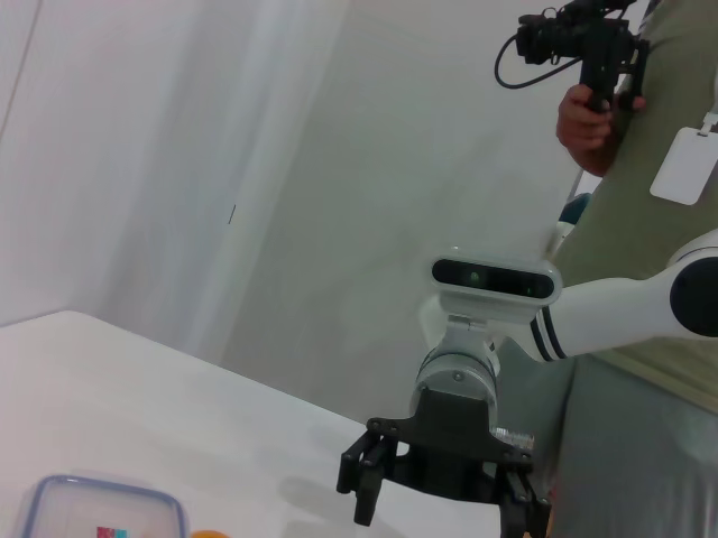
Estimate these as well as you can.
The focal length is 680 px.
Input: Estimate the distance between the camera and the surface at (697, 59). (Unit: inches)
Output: 33.1 inches
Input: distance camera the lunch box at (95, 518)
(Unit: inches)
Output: 18.8 inches
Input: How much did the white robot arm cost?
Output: I can't tell what the robot arm cost from a photo.
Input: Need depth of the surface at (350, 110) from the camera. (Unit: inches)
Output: 63.1 inches
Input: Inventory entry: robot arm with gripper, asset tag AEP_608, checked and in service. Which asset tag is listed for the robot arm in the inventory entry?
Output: The asset tag listed for the robot arm is AEP_608.
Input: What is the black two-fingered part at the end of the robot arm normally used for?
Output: It is normally used for gripping and picking up objects.
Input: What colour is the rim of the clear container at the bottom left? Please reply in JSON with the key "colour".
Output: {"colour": "blue"}
